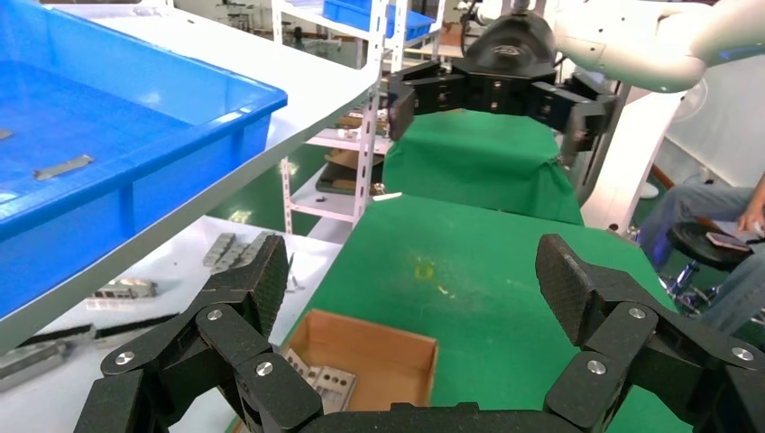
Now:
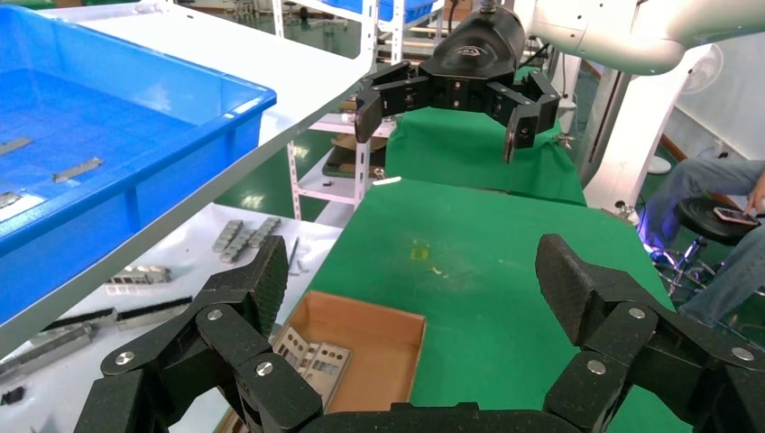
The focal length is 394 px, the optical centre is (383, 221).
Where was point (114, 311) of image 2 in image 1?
[92, 328]
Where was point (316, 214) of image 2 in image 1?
[306, 231]
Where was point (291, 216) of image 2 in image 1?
[284, 231]
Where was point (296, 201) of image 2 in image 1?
[288, 216]
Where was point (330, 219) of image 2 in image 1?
[323, 236]
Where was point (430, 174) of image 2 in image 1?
[427, 192]
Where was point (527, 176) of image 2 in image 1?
[525, 196]
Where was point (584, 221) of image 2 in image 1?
[589, 242]
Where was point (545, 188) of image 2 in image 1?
[543, 209]
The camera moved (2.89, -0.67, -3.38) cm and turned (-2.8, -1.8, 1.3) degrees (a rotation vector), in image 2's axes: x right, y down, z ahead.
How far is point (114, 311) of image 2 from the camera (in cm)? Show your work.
In image 1: (92, 328)
Lens distortion: small
Corrected for the turn = (92, 328) rotated by (2.8, 1.8, -1.3) degrees = (116, 312)
Disparity in x = 116 - 114 = 2 px, too small to triangulate
Depth by eye ≈ 71.3 cm
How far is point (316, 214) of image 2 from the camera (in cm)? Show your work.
In image 1: (306, 231)
Lens distortion: small
Corrected for the turn = (306, 231) rotated by (2.8, 1.8, -1.3) degrees = (319, 213)
Disparity in x = 319 - 316 = 3 px, too small to triangulate
Depth by eye ≈ 213.3 cm
